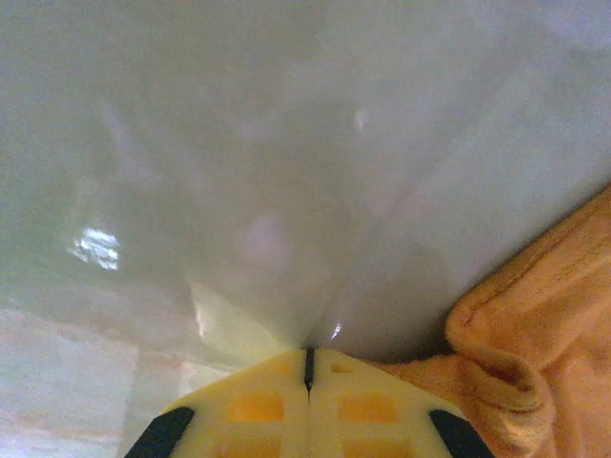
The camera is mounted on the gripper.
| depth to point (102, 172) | 2.4 in. |
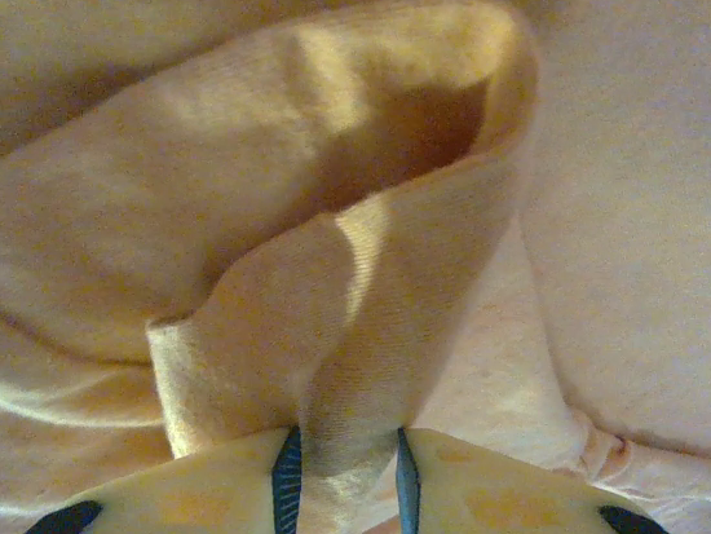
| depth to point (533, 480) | 2.8 in. |
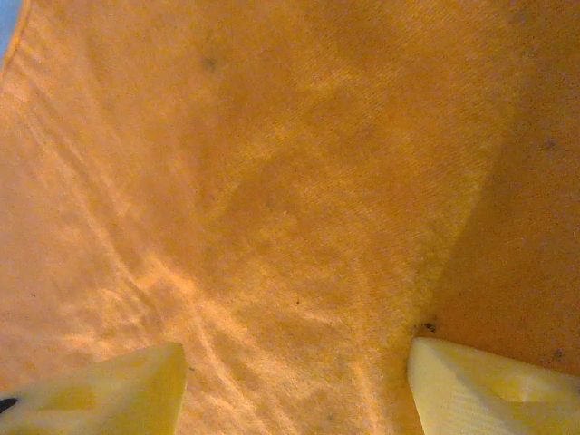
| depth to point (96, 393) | 2.8 in. |
